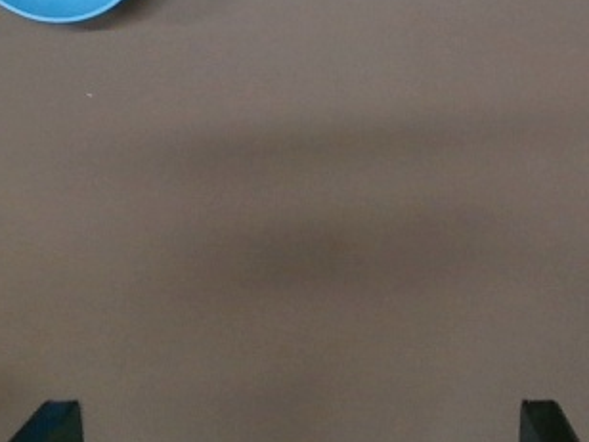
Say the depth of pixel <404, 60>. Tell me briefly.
53.0cm, roughly.
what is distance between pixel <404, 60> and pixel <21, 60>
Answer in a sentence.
I'd say 28.2cm.
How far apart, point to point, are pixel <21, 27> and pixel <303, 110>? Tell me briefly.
21.4cm or so.
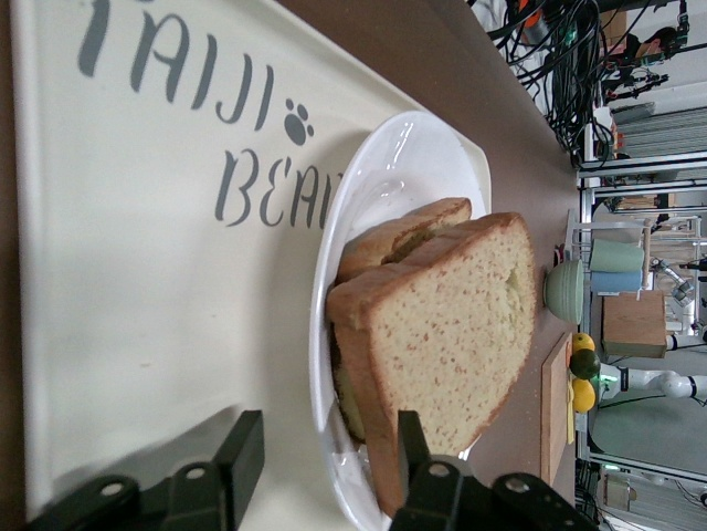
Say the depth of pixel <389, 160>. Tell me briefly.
21.1cm, roughly.
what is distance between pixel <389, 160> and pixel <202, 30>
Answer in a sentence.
I'd say 9.8cm.
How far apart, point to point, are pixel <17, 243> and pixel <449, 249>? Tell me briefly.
15.0cm or so.
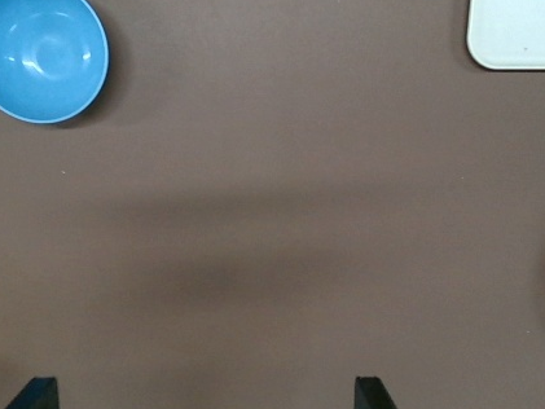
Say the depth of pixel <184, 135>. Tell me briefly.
53.7cm, roughly.
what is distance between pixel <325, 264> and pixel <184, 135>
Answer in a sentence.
I'd say 21.6cm.
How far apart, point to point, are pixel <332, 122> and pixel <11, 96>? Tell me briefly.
33.2cm or so.
